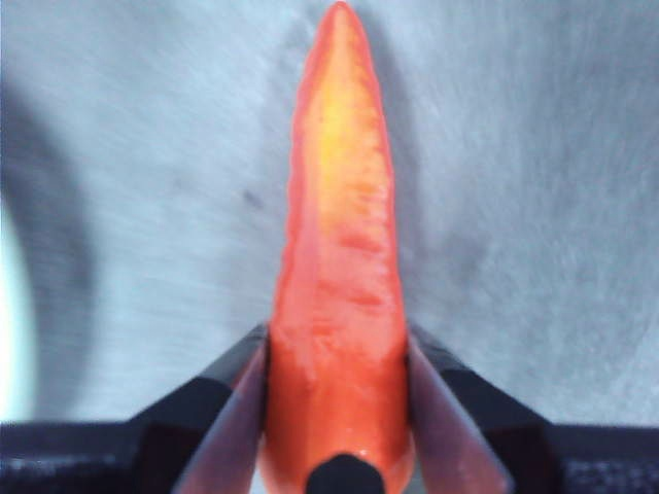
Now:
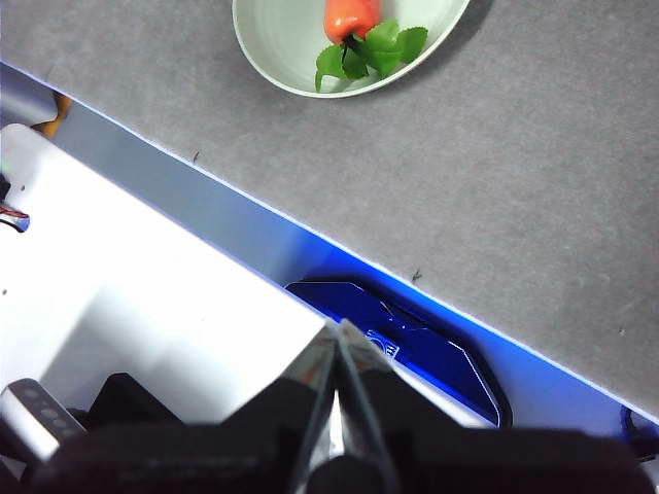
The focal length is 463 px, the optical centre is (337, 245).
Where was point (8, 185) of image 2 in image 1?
out of view
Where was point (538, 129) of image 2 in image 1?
out of view
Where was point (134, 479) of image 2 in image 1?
on the gripper
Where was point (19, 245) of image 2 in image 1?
out of view
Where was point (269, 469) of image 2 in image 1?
on the gripper
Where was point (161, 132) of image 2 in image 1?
out of view
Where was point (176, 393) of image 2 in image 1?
out of view
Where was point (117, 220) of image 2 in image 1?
out of view
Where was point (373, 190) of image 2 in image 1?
out of view
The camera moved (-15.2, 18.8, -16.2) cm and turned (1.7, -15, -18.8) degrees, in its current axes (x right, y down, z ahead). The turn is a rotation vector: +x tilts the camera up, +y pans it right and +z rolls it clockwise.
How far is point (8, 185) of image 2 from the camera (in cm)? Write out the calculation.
Same point in image 1: out of view, so can't triangulate
Depth ~ 48.1 cm
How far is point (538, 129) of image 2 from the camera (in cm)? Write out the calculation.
Same point in image 1: out of view, so can't triangulate
Depth ~ 31.7 cm
